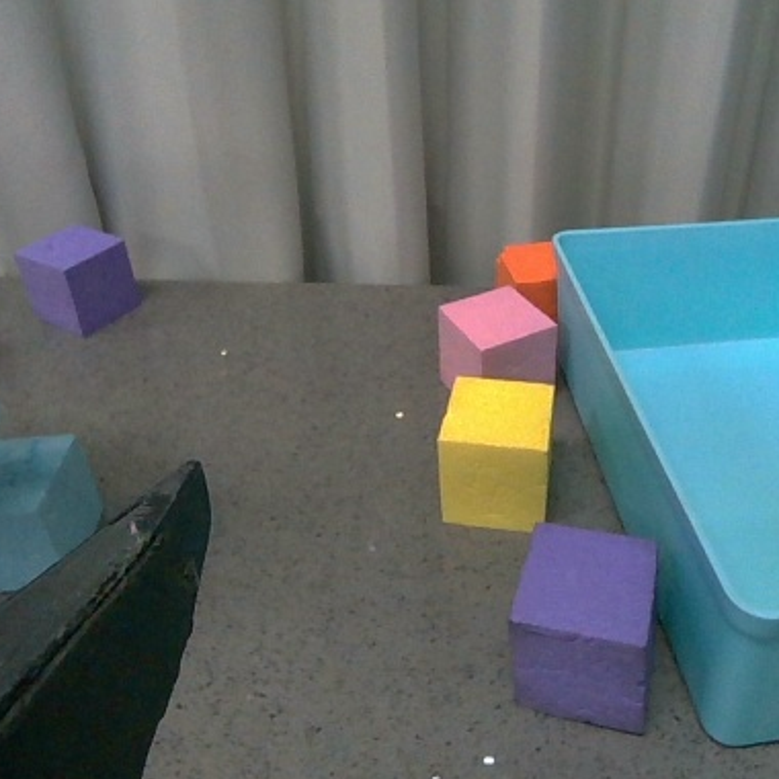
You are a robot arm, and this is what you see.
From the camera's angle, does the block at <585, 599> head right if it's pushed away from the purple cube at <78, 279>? yes
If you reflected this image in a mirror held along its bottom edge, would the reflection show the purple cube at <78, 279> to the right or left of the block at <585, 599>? left
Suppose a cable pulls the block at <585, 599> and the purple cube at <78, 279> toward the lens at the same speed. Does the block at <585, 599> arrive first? yes
